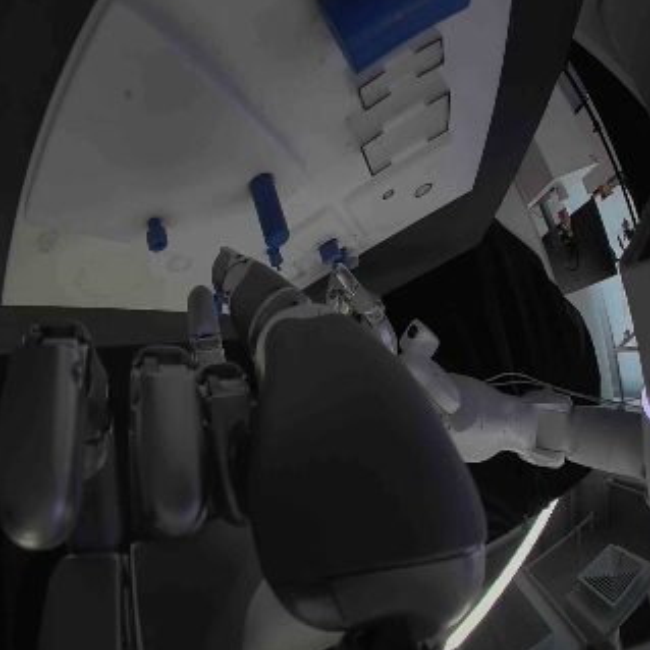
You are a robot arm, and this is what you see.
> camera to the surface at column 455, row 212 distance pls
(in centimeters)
42.4 cm or so.
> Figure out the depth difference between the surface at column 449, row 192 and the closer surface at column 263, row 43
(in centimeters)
23.2 cm farther.
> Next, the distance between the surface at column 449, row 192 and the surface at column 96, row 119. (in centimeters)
36.7 cm or so.
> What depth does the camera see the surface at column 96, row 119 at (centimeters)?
About 7.4 cm.
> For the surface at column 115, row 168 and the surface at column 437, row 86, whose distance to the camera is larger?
Farther: the surface at column 437, row 86
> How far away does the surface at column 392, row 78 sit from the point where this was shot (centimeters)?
13.5 cm from the camera.
